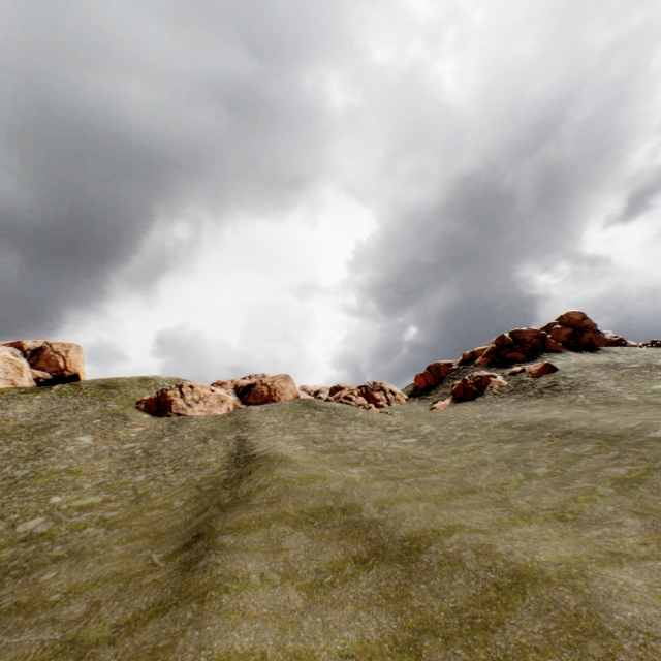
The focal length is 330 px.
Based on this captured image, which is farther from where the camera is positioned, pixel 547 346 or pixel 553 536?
pixel 547 346

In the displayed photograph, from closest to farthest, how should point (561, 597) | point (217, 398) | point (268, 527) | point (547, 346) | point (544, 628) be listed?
1. point (544, 628)
2. point (561, 597)
3. point (268, 527)
4. point (547, 346)
5. point (217, 398)

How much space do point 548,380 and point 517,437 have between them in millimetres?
16088

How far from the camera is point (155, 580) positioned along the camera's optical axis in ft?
36.9

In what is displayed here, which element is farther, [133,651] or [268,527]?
[268,527]

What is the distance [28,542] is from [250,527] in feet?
41.5

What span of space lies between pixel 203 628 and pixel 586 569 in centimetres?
995

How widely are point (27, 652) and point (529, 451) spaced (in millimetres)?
22347

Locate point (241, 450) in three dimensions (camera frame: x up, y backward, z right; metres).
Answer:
(-9.28, -25.50, -6.89)

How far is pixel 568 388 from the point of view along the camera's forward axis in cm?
3209

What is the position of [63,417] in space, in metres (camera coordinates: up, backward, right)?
(-11.68, -44.22, -35.72)

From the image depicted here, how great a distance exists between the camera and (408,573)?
991cm

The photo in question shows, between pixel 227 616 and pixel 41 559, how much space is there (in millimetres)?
12188

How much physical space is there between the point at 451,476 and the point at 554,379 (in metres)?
24.3

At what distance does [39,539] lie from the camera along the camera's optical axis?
16.7m

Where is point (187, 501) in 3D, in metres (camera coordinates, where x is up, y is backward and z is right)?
(-9.58, -18.53, -8.02)

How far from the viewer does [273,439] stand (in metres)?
26.8

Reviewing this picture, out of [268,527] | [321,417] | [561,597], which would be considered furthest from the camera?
[321,417]

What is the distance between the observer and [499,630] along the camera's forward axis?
7.49m

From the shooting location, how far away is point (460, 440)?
81.5 feet

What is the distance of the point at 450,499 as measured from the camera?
1443cm

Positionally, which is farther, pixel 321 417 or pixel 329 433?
pixel 321 417

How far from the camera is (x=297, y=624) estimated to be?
8508 mm
